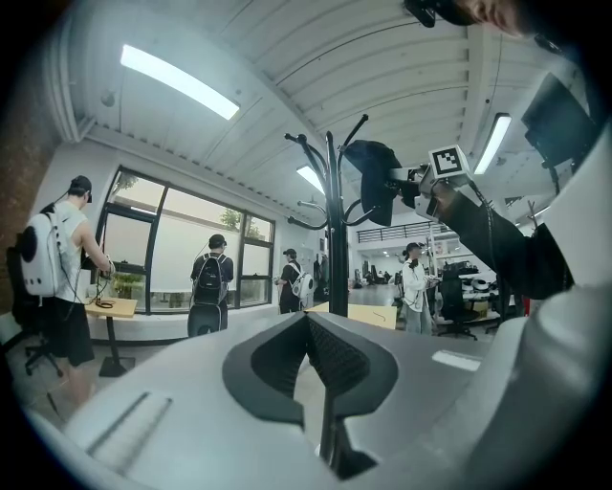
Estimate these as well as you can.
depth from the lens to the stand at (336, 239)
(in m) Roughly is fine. In camera coordinates, the stand at (336, 239) has a depth of 0.4 meters.
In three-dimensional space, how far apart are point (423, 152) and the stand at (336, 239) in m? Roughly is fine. The vector from point (423, 152) to the stand at (336, 239) has a length of 2.5 meters.
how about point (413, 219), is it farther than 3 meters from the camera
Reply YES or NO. YES.
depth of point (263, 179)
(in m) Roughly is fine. Looking through the camera, point (263, 179) is about 2.6 meters away.
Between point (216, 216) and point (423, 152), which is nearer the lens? Of point (423, 152) and point (216, 216), nearest the camera position is point (423, 152).
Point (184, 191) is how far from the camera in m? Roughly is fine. From the viewpoint of this photo, point (184, 191) is 2.1 meters away.
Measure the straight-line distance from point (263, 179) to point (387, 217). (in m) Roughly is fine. The real-world distance between point (263, 179) and point (387, 217) is approximately 2.7 meters.
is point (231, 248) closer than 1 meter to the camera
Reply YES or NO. NO.
